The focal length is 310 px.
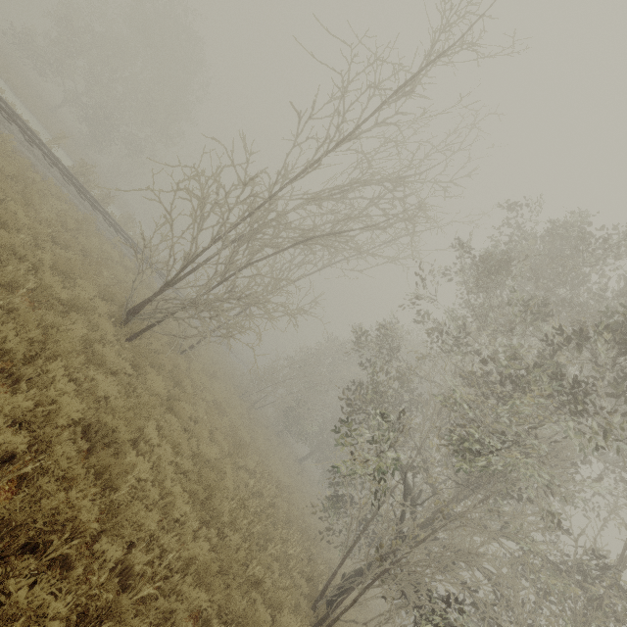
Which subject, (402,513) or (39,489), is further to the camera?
(402,513)

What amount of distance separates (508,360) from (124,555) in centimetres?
790

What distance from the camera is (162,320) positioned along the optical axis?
10.4 metres

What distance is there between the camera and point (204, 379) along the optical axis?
14539 millimetres

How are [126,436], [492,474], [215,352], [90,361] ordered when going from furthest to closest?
1. [215,352]
2. [492,474]
3. [90,361]
4. [126,436]

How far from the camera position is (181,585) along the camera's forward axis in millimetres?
4957

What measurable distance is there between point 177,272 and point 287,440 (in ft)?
84.2

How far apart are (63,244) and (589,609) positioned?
56.2 feet

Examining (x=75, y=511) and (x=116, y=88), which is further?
(x=116, y=88)

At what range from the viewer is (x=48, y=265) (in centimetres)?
793

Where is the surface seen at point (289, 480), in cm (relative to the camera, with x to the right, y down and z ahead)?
(-134, 932, 1750)

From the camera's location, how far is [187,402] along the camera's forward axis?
10.5 m

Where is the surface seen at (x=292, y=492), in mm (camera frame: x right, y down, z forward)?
(-1196, 10150, 17797)

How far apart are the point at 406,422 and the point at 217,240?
1017 centimetres

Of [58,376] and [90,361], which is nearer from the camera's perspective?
[58,376]

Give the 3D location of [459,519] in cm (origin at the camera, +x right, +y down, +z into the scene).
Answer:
(366, 515, 783)

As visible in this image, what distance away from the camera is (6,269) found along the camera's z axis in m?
6.20

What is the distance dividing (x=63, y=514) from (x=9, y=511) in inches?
19.2

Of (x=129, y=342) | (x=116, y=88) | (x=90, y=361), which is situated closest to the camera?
(x=90, y=361)

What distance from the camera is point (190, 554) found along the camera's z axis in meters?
5.22

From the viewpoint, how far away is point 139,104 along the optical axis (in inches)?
1299

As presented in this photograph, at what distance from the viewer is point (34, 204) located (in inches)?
374

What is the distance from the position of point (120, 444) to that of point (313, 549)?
1060 cm
